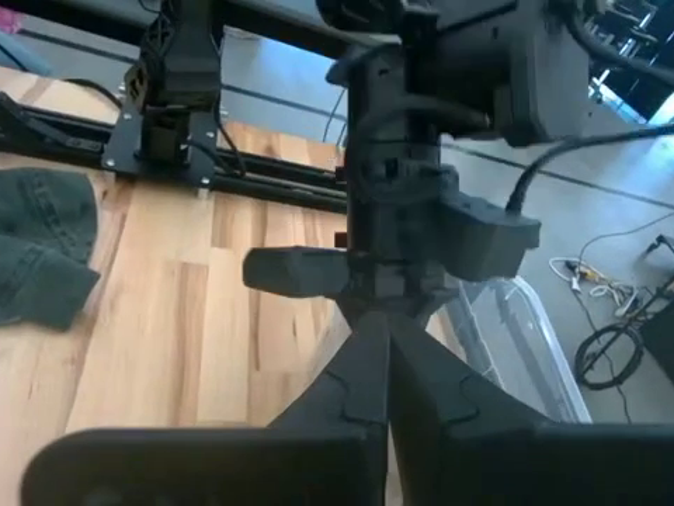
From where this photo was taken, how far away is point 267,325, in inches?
18.3 in
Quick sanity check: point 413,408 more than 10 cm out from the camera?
No
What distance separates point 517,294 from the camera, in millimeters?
419 mm
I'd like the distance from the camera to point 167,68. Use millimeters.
452 mm
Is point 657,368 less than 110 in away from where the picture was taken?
Yes
